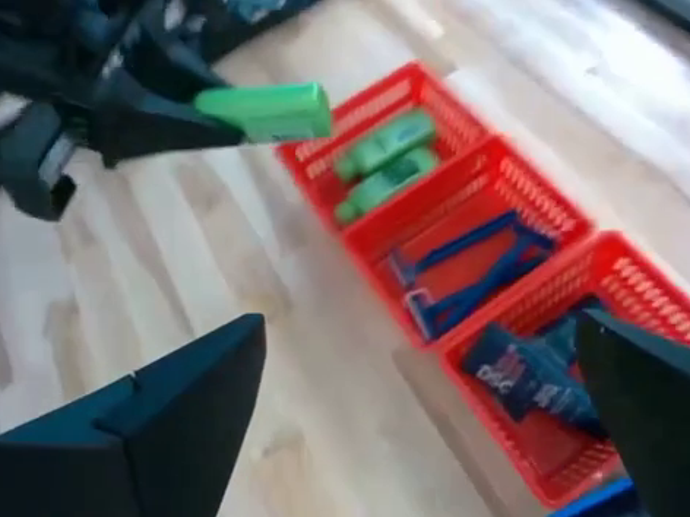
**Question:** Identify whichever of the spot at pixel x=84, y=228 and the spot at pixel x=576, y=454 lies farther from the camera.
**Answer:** the spot at pixel x=84, y=228

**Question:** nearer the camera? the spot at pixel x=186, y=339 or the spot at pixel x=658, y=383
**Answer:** the spot at pixel x=658, y=383

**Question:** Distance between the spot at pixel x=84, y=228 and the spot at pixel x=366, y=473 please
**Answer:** approximately 38.2 centimeters

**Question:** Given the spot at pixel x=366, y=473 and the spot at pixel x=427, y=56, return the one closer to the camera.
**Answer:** the spot at pixel x=366, y=473

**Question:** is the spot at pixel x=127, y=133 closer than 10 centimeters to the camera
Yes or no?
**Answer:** no

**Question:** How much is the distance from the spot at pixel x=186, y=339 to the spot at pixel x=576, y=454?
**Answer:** approximately 32.3 centimeters

